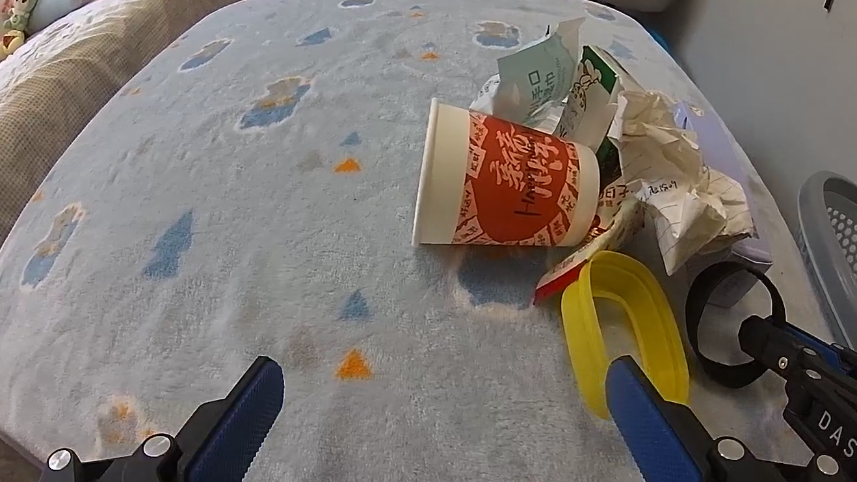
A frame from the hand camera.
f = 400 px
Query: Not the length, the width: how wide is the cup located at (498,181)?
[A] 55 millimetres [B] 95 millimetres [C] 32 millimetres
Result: A
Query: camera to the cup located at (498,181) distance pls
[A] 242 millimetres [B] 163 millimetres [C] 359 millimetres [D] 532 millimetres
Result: B
